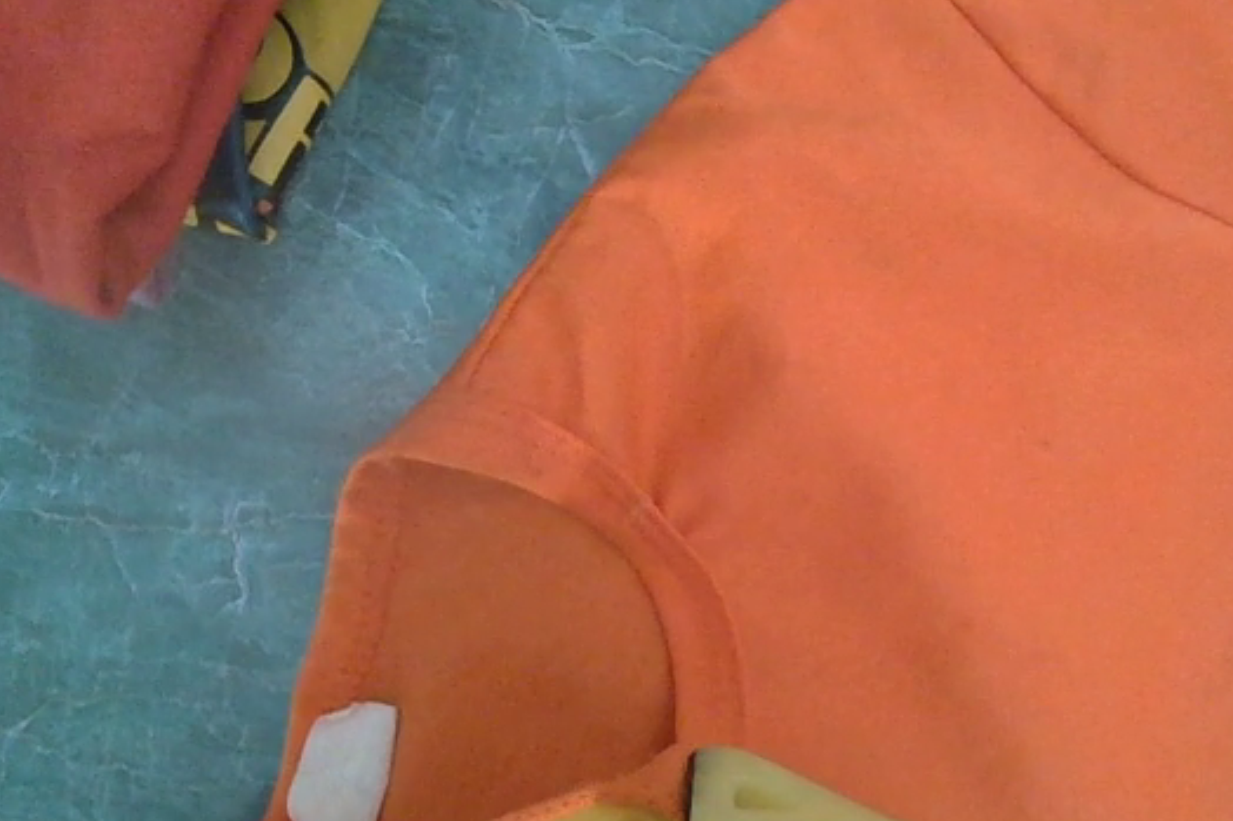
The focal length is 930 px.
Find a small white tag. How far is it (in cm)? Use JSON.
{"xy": [340, 784], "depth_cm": 15.9}
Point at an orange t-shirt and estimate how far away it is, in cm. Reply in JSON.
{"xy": [947, 438], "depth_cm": 19.3}
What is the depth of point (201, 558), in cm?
18.1
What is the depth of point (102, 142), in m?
0.14
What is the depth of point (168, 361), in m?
0.18
